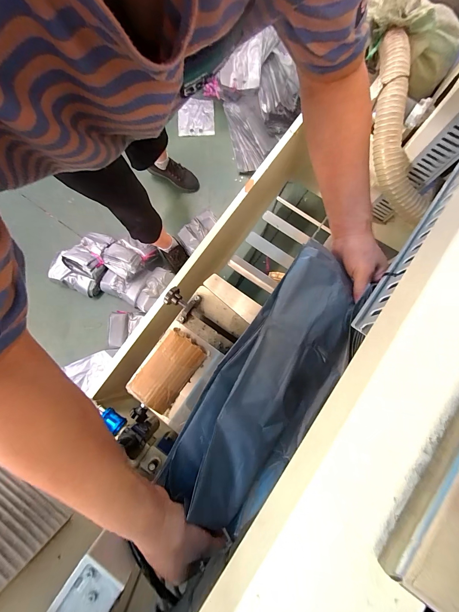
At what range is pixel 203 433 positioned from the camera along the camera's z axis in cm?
30.9

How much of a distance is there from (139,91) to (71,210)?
3.792ft

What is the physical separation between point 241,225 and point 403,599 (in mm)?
976

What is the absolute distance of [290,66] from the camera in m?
1.107

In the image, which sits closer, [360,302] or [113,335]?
[360,302]

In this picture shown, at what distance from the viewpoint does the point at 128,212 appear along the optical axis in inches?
27.41

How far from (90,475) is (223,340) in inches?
15.82

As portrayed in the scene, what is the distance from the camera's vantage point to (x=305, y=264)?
32.8 cm

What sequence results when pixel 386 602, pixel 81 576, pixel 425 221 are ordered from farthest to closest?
pixel 425 221, pixel 81 576, pixel 386 602

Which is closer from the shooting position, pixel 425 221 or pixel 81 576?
pixel 81 576

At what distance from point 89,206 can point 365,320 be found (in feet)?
4.464

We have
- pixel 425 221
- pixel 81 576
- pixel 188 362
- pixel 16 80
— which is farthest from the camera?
pixel 188 362

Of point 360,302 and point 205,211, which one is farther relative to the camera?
point 205,211

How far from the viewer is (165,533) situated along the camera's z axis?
0.749ft

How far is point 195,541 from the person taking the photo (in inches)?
9.61

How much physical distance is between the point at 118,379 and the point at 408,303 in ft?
2.058

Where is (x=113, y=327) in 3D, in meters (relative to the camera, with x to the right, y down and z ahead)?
(-0.455, 0.084, 1.001)

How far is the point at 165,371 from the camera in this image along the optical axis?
49.5cm

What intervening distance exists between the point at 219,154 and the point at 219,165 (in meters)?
0.050

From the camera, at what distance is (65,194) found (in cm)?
114.3

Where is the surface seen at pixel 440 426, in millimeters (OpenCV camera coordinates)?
(118, 68, 142)

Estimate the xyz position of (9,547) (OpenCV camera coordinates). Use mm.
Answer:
(-240, 263, 278)

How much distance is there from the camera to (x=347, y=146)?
0.325 metres
